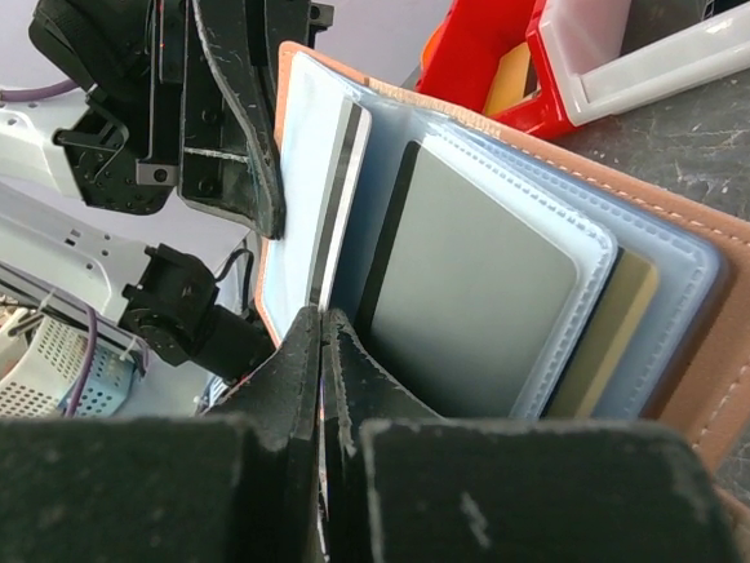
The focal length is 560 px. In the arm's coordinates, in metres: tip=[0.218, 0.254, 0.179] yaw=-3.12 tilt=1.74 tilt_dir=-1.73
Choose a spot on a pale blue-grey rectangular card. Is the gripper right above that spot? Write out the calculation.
Pale blue-grey rectangular card: pixel (480, 279)
Going straight down, the gripper lands at: (636, 538)
Error right in the image ≈ 0.047 m (measured in the arm's xy plane; from this camera angle, the point appears left of the landing spot)
Error up in the image ≈ -0.031 m (measured in the arm's xy plane; from this camera angle, the point appears above the landing spot)
Image right, in the arm's axes = (cos(yaw), sin(yaw)) = (cos(-3.12), sin(-3.12)) = (-1.000, -0.022)
Image up, in the arm's axes = (-sin(yaw), cos(yaw)) = (0.022, -1.000)
Move = error right · image right + error up · image up = 0.047 · (-1.000, -0.022) + (-0.031) · (0.022, -1.000) = (-0.048, 0.030) m
Goal = tip + move = (0.218, 0.254) + (-0.048, 0.030) = (0.170, 0.284) m
Distance to move = √((-0.048)² + 0.030²) = 0.057 m
Lined up (within 0.02 m)? 0.057 ≥ 0.02, so no
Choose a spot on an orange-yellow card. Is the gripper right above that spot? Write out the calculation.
Orange-yellow card: pixel (609, 331)
Going straight down, the gripper lands at: (636, 538)
Error right in the image ≈ 0.062 m (measured in the arm's xy plane; from this camera angle, the point appears left of the landing spot)
Error up in the image ≈ -0.053 m (measured in the arm's xy plane; from this camera angle, the point appears above the landing spot)
Image right, in the arm's axes = (cos(yaw), sin(yaw)) = (cos(-3.12), sin(-3.12)) = (-1.000, -0.022)
Image up, in the arm's axes = (-sin(yaw), cos(yaw)) = (0.022, -1.000)
Move = error right · image right + error up · image up = 0.062 · (-1.000, -0.022) + (-0.053) · (0.022, -1.000) = (-0.063, 0.052) m
Goal = tip + move = (0.218, 0.254) + (-0.063, 0.052) = (0.155, 0.306) m
Distance to move = √((-0.063)² + 0.052²) = 0.082 m
Lined up (within 0.02 m)? 0.082 ≥ 0.02, so no
